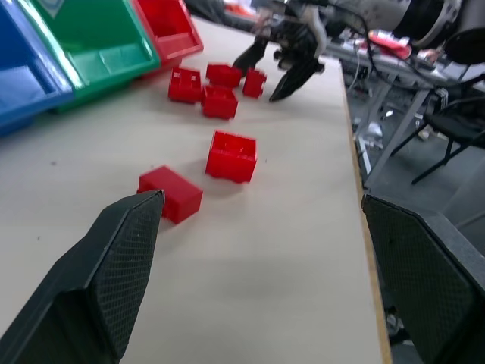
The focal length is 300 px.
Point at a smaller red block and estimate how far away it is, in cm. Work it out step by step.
Pixel: (186, 83)
Edges: (169, 82), (201, 88)
Span in pixels = sqrt((201 - 169)^2 + (88 - 82)^2) = 33 px
Real span: about 3.3 cm
Distance from the camera = focal length * real span / span in pixels = 300 * 3.3 / 33 = 30.0 cm
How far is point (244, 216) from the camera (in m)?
0.185
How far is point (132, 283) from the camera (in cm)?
7.4
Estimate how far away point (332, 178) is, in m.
0.248
